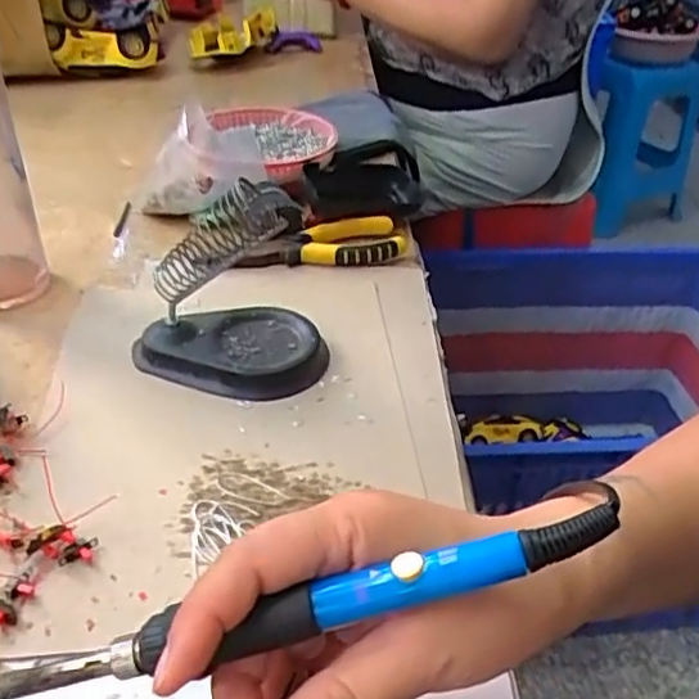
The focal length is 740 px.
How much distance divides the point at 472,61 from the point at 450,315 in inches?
16.30

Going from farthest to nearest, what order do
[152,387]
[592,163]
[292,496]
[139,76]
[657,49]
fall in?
[657,49] → [592,163] → [139,76] → [152,387] → [292,496]

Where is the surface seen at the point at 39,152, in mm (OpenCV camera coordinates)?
(-291, -185, 692)

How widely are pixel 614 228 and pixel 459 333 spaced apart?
1.10 metres

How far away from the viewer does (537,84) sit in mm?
1063

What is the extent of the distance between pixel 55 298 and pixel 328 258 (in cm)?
19.9

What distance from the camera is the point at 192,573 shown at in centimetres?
33.9

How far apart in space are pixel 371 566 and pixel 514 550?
0.04m

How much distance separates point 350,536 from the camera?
22.2 centimetres

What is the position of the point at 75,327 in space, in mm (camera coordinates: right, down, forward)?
(-182, -15, 488)

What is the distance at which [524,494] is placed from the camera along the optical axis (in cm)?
89.4

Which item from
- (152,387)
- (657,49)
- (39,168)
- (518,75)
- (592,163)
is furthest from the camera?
(657,49)

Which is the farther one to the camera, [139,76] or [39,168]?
[139,76]

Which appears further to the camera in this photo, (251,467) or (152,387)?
(152,387)

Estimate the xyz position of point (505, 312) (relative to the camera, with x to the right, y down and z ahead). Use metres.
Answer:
(0.276, -0.065, 1.302)

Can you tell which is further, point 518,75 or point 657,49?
point 657,49

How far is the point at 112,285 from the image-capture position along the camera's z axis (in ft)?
1.78

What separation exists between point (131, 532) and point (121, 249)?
0.947 feet

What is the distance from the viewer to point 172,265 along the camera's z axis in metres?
0.44

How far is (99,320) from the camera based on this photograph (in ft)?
1.64

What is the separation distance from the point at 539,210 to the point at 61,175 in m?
0.81

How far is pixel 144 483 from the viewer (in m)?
0.38

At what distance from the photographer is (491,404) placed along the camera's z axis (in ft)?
4.64
